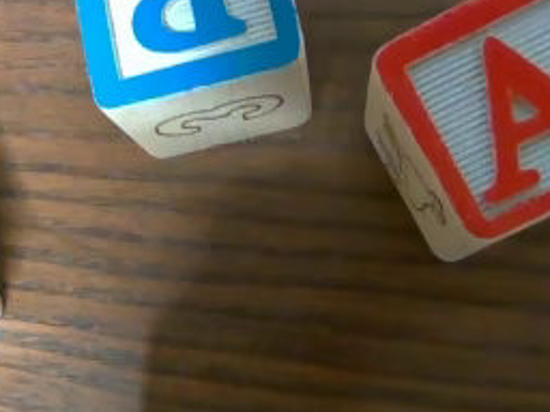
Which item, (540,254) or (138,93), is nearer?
(138,93)

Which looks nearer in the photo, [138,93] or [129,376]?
[138,93]

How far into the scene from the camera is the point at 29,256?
125 millimetres

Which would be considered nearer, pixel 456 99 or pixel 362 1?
pixel 456 99

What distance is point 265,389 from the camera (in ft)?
0.384

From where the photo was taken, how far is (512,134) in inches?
3.57

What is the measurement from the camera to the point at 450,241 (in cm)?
10.2

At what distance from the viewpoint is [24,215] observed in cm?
12.6

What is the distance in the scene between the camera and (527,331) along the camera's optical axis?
0.378 ft

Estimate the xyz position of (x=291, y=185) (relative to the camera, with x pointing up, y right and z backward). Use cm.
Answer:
(0.3, 0.2, -12.3)

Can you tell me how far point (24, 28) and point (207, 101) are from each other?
0.054 m

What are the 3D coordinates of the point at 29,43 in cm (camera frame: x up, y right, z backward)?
(3.1, -4.7, -13.2)

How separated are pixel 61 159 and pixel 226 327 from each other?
44 mm

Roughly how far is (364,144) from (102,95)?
0.047m

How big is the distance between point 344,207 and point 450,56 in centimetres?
3.6

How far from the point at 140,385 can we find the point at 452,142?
66mm

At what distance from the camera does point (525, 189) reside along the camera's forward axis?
0.090m

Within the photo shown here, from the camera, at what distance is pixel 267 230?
0.122 m

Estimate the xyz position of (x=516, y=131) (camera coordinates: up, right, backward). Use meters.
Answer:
(0.009, 0.030, -0.091)

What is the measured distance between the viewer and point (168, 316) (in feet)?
0.396
